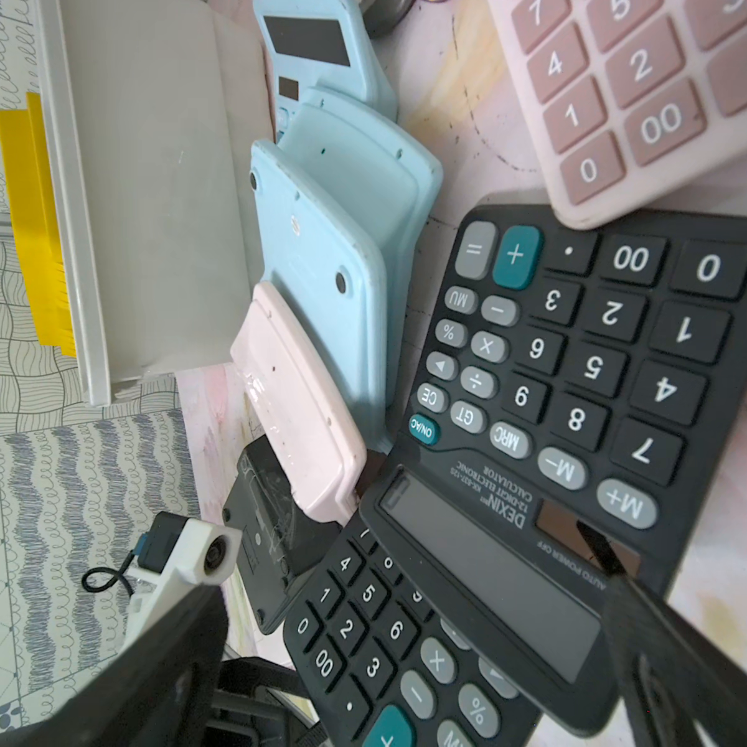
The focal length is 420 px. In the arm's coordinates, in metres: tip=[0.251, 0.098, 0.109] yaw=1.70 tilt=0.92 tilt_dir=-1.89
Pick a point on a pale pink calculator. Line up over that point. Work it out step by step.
Pale pink calculator: at (655, 86)
Going straight down, the gripper lands at: (580, 509)
Gap right in the image ~ 0.015 m
Gap up in the image ~ 0.121 m
Image right, in the arm's axes = (cos(yaw), sin(yaw)) = (cos(1.70), sin(1.70)) = (-0.129, 0.992)
Image up, in the arm's axes = (-sin(yaw), cos(yaw)) = (-0.992, -0.129)
Move = gap right * image right + gap up * image up = 0.015 * (-0.129, 0.992) + 0.121 * (-0.992, -0.129) = (-0.122, -0.001) m
Goal = tip + move = (0.251, 0.098) + (-0.122, -0.001) = (0.129, 0.097) m
Distance to move = sqrt((-0.122)**2 + (-0.001)**2) = 0.122 m
Lined up to begin with (within 0.02 m)? 0.122 >= 0.02, so no
